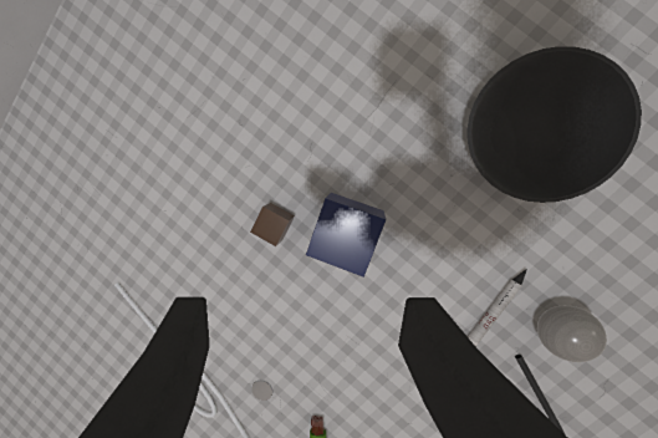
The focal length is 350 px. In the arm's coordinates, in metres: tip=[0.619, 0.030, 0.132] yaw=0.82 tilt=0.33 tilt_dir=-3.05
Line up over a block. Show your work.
Block: pixel (346, 234)
Going straight down, the gripper lands at: (342, 225)
Gap right in the image ~ 0.004 m
Gap up in the image ~ -0.007 m
Image right, in the arm's axes = (cos(yaw), sin(yaw)) = (cos(0.82), sin(0.82)) = (0.682, 0.731)
Image up, in the arm's axes = (-sin(yaw), cos(yaw)) = (-0.731, 0.682)
Move = gap right * image right + gap up * image up = 0.004 * (0.682, 0.731) + (-0.007) * (-0.731, 0.682) = (0.008, -0.002) m
Target = tip + move = (0.619, 0.030) + (0.008, -0.002) = (0.627, 0.028) m
Distance to move = sqrt(0.008**2 + (-0.002)**2) = 0.008 m
Lined up before the move (within 0.02 m)? 0.008 < 0.02, so yes
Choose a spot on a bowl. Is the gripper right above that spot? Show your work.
Bowl: pixel (554, 123)
Going straight down, the gripper lands at: (342, 225)
Gap right in the image ~ 0.157 m
Gap up in the image ~ 0.081 m
Image right, in the arm's axes = (cos(yaw), sin(yaw)) = (cos(0.82), sin(0.82)) = (0.682, 0.731)
Image up, in the arm's axes = (-sin(yaw), cos(yaw)) = (-0.731, 0.682)
Move = gap right * image right + gap up * image up = 0.157 * (0.682, 0.731) + 0.081 * (-0.731, 0.682) = (0.048, 0.170) m
Target = tip + move = (0.619, 0.030) + (0.048, 0.170) = (0.667, 0.200) m
Distance to move = sqrt(0.048**2 + 0.170**2) = 0.177 m
Lined up (within 0.02 m)? 0.177 >= 0.02, so no
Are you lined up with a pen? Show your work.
Pen: pixel (496, 307)
Going straight down, the gripper lands at: (342, 225)
Gap right in the image ~ 0.131 m
Gap up in the image ~ -0.072 m
Image right, in the arm's axes = (cos(yaw), sin(yaw)) = (cos(0.82), sin(0.82)) = (0.682, 0.731)
Image up, in the arm's axes = (-sin(yaw), cos(yaw)) = (-0.731, 0.682)
Move = gap right * image right + gap up * image up = 0.131 * (0.682, 0.731) + (-0.072) * (-0.731, 0.682) = (0.142, 0.047) m
Target = tip + move = (0.619, 0.030) + (0.142, 0.047) = (0.761, 0.077) m
Distance to move = sqrt(0.142**2 + 0.047**2) = 0.150 m
Lined up (within 0.02 m)? 0.150 >= 0.02, so no
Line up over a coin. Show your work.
Coin: pixel (261, 390)
Going straight down, the gripper lands at: (342, 225)
Gap right in the image ~ -0.080 m
Gap up in the image ~ -0.190 m
Image right, in the arm's axes = (cos(yaw), sin(yaw)) = (cos(0.82), sin(0.82)) = (0.682, 0.731)
Image up, in the arm's axes = (-sin(yaw), cos(yaw)) = (-0.731, 0.682)
Move = gap right * image right + gap up * image up = -0.080 * (0.682, 0.731) + (-0.190) * (-0.731, 0.682) = (0.084, -0.188) m
Target = tip + move = (0.619, 0.030) + (0.084, -0.188) = (0.703, -0.158) m
Distance to move = sqrt(0.084**2 + (-0.188)**2) = 0.206 m
Lined up before the move (within 0.02 m)? 0.206 >= 0.02, so no
